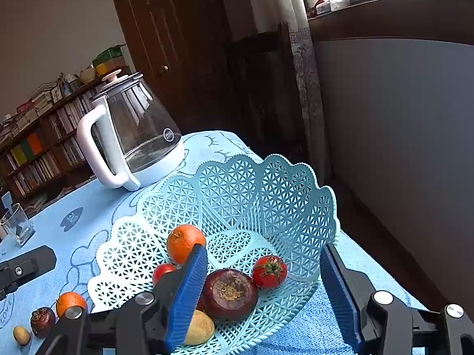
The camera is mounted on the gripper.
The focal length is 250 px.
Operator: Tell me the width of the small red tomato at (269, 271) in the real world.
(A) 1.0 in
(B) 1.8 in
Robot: (A)
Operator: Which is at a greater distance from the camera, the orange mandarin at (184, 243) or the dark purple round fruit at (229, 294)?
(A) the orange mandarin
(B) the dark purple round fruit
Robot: (A)
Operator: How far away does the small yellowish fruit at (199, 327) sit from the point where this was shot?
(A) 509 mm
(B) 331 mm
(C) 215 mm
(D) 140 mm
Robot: (D)
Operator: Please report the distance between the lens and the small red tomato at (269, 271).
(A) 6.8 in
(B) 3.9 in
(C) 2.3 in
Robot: (A)
